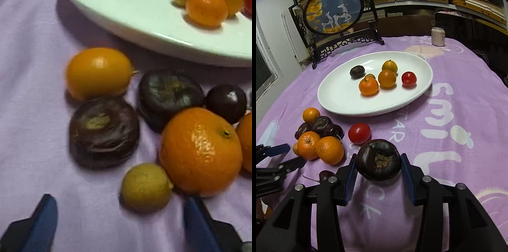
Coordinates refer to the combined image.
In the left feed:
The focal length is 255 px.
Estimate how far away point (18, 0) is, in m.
0.225
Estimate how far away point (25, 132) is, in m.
0.141
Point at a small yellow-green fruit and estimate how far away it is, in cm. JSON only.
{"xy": [146, 187], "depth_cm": 11.2}
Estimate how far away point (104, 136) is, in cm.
12.7
